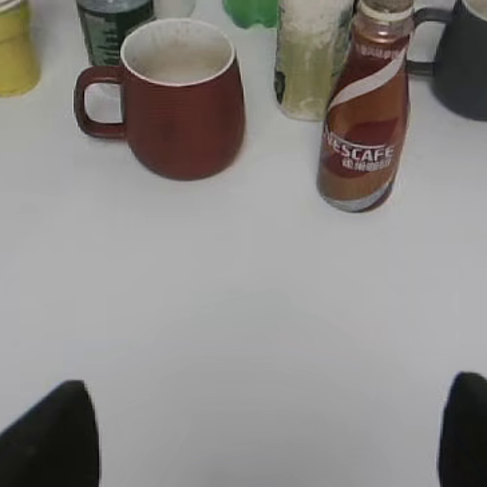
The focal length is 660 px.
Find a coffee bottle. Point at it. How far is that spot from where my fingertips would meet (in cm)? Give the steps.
Where the fingertips would meet: pixel (273, 430), depth ~ 12.1 cm
Coffee bottle: pixel (367, 123), depth ~ 41.9 cm
Forward = object depth - fingertip depth = 41.9 - 12.1 = 29.8 cm
Right of the fingertips ~ 5.7 cm
Down from the fingertips ~ -13.3 cm
Distance = sqrt(forward**2 + right**2 + down**2) = sqrt(29.8**2 + 5.7**2 + (-13.3)**2) = 33.1 cm
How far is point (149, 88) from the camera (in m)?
0.422
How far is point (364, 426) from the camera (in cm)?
38.1
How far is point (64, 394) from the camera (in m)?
0.109
